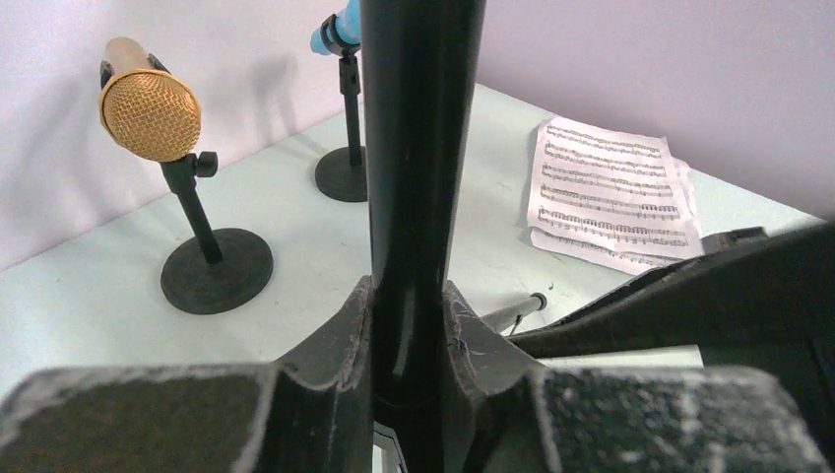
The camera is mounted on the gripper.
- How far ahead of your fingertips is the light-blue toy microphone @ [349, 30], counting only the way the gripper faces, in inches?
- For the fingertips to be even with the light-blue toy microphone @ [349, 30], the arm must advance 13.1 in.
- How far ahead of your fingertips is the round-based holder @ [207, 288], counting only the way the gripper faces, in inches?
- For the fingertips to be even with the round-based holder @ [207, 288], the arm must advance 6.0 in.
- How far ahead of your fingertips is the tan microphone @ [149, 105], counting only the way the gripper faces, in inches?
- For the fingertips to be even with the tan microphone @ [149, 105], the arm must advance 4.4 in.
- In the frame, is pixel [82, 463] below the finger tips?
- Yes.
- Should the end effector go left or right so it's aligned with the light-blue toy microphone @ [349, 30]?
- With respect to the fingers, the light-blue toy microphone @ [349, 30] is located on the left.
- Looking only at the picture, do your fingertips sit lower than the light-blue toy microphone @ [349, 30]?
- Yes.
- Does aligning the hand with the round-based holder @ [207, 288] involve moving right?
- no
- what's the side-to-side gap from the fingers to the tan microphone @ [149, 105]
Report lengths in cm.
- The off-center distance of the tan microphone @ [149, 105] from the gripper centerline is 13.9 cm to the left.
